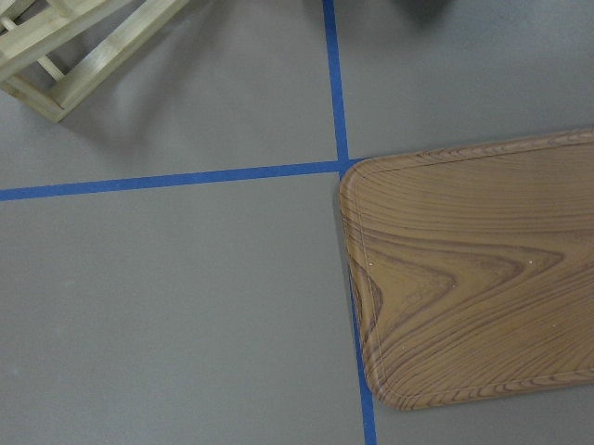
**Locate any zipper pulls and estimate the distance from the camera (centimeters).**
The camera can't see the zipper pulls from here.

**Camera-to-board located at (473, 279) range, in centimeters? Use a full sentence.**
In camera coordinates, the board located at (473, 279) has a depth of 36.7 cm.

